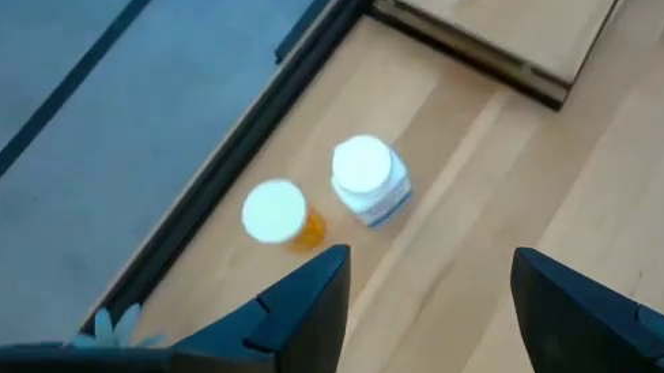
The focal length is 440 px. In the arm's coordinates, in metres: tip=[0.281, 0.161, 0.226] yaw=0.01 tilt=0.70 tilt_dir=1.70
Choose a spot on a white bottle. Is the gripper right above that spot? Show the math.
White bottle: at (369, 169)
Where the gripper would land: (441, 323)
Error right in the image ~ -0.042 m
Error up in the image ~ 0.090 m
Image right, in the arm's axes = (cos(yaw), sin(yaw)) = (cos(0.01), sin(0.01)) = (1.000, 0.010)
Image up, in the arm's axes = (-sin(yaw), cos(yaw)) = (-0.010, 1.000)
Move = error right * image right + error up * image up = -0.042 * (1.000, 0.010) + 0.090 * (-0.010, 1.000) = (-0.043, 0.090) m
Target = tip + move = (0.281, 0.161) + (-0.043, 0.090) = (0.238, 0.251) m
Distance to move = sqrt((-0.043)**2 + 0.090**2) = 0.100 m
Lined up (within 0.02 m)? 0.100 >= 0.02, so no
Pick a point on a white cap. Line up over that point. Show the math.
White cap: at (275, 203)
Where the gripper would land: (441, 323)
Error right in the image ~ -0.109 m
Error up in the image ~ 0.076 m
Image right, in the arm's axes = (cos(yaw), sin(yaw)) = (cos(0.01), sin(0.01)) = (1.000, 0.010)
Image up, in the arm's axes = (-sin(yaw), cos(yaw)) = (-0.010, 1.000)
Move = error right * image right + error up * image up = -0.109 * (1.000, 0.010) + 0.076 * (-0.010, 1.000) = (-0.110, 0.075) m
Target = tip + move = (0.281, 0.161) + (-0.110, 0.075) = (0.171, 0.236) m
Distance to move = sqrt((-0.110)**2 + 0.075**2) = 0.133 m
Lined up to begin with (within 0.02 m)? 0.133 >= 0.02, so no
